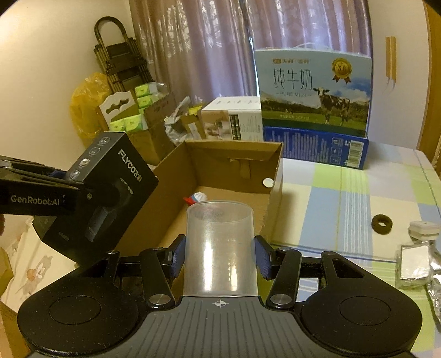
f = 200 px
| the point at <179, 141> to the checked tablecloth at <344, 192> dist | 95.8 centimetres |
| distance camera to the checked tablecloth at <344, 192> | 40.8 centimetres |
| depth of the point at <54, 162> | 117.1 centimetres |
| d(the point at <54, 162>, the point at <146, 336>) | 168.7 centimetres |
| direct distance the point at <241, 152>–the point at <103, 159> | 28.2 centimetres |
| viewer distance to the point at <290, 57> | 37.0 centimetres |
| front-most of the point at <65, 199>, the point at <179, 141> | the point at <65, 199> |
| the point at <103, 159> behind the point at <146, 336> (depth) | 12.1 centimetres |
